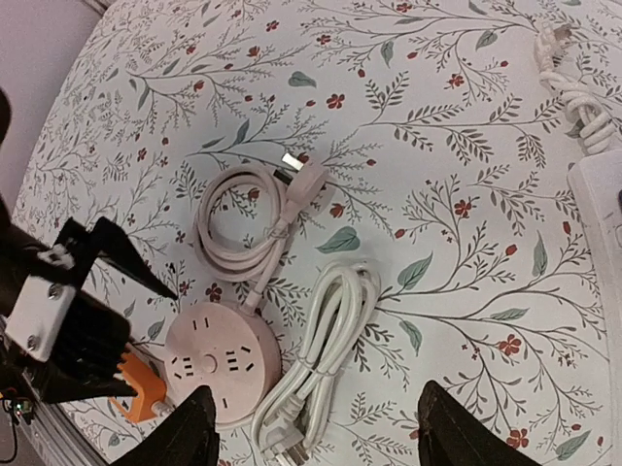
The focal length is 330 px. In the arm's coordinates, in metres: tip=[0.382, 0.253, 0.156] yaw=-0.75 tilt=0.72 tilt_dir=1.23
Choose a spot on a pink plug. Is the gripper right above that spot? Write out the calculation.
Pink plug: pixel (303, 179)
Where the gripper would land: (382, 343)
Offset right in the image: about -0.053 m
Offset up in the image: about 0.126 m
Image right, in the arm's axes = (cos(yaw), sin(yaw)) = (cos(-0.75), sin(-0.75)) = (0.732, -0.682)
Image up, in the arm's axes = (-sin(yaw), cos(yaw)) = (0.682, 0.732)
Move = offset right * image right + offset up * image up = -0.053 * (0.732, -0.682) + 0.126 * (0.682, 0.732) = (0.047, 0.128) m
Target = tip + move = (0.382, 0.253) + (0.047, 0.128) = (0.429, 0.381) m
Length of the move = sqrt(0.047^2 + 0.128^2) = 0.136 m
Lined up (within 0.02 m)? 0.136 >= 0.02, so no
